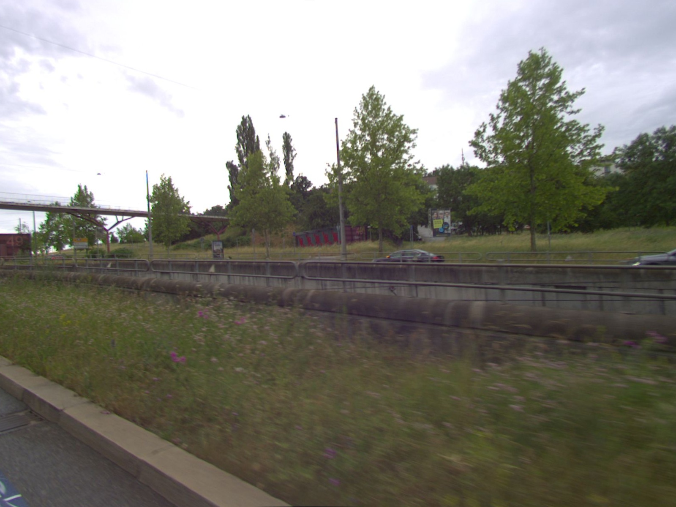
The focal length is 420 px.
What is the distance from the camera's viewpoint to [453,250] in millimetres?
34247

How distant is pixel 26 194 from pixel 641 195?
7531 centimetres

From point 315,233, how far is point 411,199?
2510 cm

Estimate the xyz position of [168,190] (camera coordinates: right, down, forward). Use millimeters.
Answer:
(-22756, -8199, 55197)

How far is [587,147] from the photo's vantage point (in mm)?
26180

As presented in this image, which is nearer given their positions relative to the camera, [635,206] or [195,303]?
[195,303]

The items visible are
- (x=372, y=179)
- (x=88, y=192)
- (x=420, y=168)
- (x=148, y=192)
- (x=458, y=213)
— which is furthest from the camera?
(x=88, y=192)

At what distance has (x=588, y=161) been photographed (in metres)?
26.4

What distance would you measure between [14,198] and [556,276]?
62.4 m

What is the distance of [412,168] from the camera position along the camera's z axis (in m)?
35.5

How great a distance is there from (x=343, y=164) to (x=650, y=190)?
121 ft

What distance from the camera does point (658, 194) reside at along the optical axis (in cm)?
4784

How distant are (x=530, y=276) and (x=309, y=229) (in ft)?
184

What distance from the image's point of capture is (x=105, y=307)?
25.6ft

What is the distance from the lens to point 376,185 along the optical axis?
1354 inches

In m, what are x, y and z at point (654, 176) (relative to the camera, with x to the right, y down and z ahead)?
(35.46, -8.44, 49.63)

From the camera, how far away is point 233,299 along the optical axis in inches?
279

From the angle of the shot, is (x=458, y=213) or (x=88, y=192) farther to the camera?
(x=88, y=192)

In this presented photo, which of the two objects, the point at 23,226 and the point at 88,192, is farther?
the point at 88,192

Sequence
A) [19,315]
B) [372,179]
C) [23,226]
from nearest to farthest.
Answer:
[19,315] → [372,179] → [23,226]

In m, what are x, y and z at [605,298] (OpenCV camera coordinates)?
(7.77, 1.28, 12.80)

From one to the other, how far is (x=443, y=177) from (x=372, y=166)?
33.8m

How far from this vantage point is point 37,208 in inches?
2184
